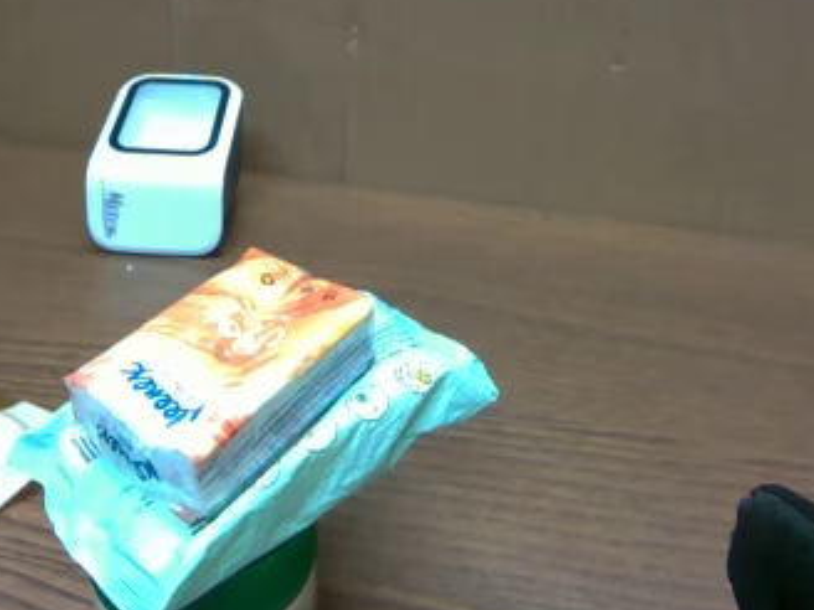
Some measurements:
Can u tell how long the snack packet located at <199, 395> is 7.7 cm
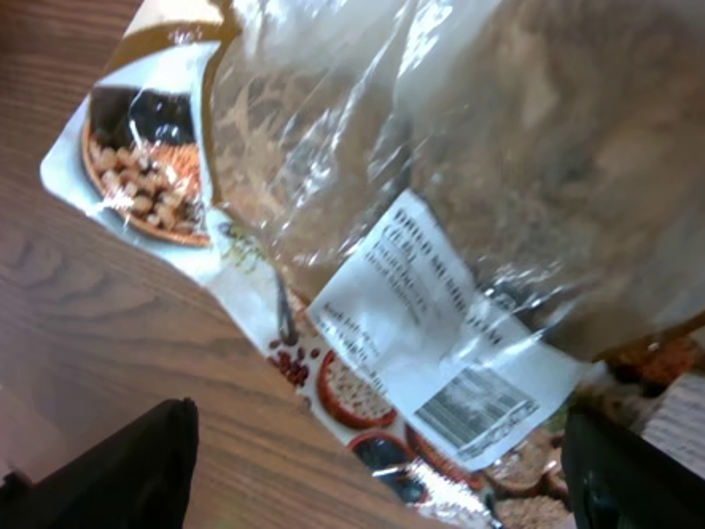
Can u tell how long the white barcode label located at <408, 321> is 4.7 cm
